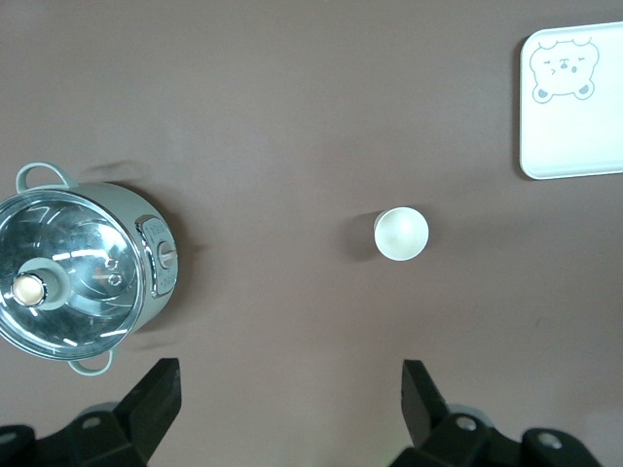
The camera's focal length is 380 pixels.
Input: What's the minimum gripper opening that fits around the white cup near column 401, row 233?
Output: 3.0 inches
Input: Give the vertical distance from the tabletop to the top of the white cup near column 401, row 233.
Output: 3.3 inches
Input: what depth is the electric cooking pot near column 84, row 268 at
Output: 20.0 inches
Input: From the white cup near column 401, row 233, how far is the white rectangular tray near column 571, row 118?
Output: 13.1 inches
